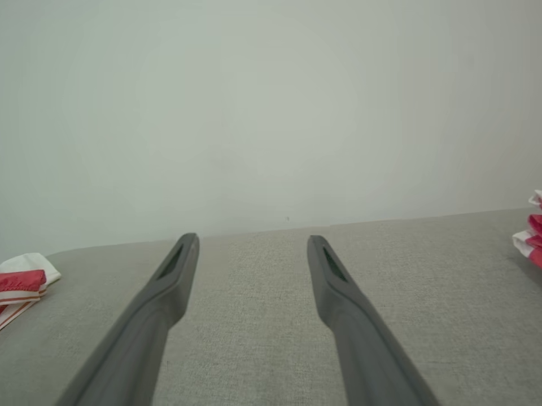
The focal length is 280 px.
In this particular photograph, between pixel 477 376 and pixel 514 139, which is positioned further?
pixel 514 139

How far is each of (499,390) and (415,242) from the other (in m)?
0.19

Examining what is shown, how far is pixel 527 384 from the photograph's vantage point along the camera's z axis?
0.17 m

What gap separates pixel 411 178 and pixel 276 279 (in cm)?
45.7

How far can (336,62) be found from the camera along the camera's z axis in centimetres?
58.9

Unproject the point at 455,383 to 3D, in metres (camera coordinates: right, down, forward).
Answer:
(0.123, 0.120, 0.179)

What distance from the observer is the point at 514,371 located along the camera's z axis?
17.8cm

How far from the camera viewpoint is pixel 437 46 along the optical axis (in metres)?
0.55

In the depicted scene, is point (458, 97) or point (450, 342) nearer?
point (450, 342)

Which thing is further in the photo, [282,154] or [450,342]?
[282,154]

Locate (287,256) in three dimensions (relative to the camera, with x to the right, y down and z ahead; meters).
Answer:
(0.021, 0.072, 0.372)

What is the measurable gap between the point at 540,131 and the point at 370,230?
0.47 meters

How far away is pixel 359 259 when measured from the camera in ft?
1.07

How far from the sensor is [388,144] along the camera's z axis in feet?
2.03

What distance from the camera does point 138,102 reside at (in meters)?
0.68

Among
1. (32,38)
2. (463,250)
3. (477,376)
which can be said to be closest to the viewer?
(477,376)

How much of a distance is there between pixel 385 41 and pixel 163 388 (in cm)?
65.8

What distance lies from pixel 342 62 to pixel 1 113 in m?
0.90

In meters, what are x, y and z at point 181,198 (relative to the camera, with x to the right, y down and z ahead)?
(-0.240, -0.013, 0.741)

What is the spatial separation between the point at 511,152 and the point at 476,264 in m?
0.44

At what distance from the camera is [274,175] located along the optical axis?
0.68 metres

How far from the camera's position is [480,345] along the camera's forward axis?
0.20 m

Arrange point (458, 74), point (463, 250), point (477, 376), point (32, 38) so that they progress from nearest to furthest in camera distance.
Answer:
point (477, 376), point (463, 250), point (458, 74), point (32, 38)
